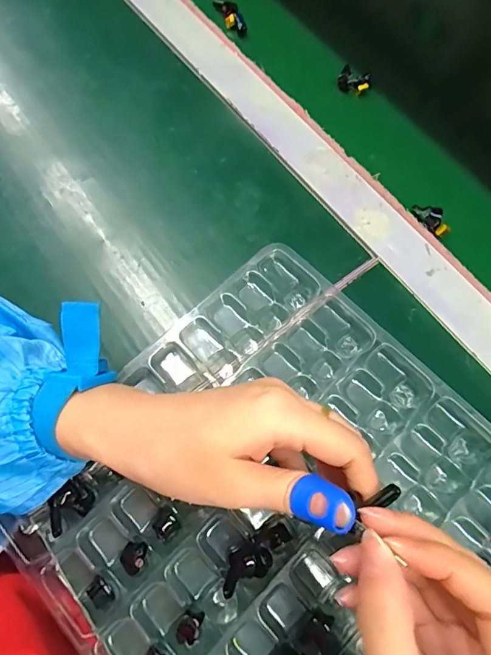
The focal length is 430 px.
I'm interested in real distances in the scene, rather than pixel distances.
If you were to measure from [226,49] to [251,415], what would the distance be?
1.182 feet

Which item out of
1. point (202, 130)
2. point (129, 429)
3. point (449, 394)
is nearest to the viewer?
point (129, 429)

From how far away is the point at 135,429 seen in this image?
195 mm

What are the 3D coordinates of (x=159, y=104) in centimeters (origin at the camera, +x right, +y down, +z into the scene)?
(-7.5, -19.6, 37.8)

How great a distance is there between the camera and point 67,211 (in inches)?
13.52

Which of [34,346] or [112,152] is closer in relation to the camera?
[34,346]

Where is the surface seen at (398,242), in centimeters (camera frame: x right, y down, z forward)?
(12.0, -6.6, 33.7)

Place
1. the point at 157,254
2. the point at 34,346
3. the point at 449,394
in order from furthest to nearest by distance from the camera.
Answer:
1. the point at 157,254
2. the point at 449,394
3. the point at 34,346

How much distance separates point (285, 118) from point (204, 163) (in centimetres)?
8.3

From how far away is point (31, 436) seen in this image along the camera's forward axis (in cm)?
21.1

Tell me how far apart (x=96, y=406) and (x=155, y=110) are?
0.28 m

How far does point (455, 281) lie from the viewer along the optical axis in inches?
12.88

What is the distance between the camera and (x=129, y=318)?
31.6 centimetres

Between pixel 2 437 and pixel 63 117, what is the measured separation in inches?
11.29

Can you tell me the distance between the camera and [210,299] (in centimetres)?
29.2

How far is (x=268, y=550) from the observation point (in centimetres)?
24.6

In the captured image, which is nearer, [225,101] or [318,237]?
[318,237]

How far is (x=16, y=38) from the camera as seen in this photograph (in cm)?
40.0

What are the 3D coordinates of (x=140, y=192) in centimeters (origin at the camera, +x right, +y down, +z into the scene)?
(-8.5, -10.9, 34.9)

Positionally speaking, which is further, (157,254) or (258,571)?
(157,254)

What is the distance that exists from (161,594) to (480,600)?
187 millimetres

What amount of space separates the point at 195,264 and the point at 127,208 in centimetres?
7.5

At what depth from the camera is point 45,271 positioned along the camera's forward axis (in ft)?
1.07
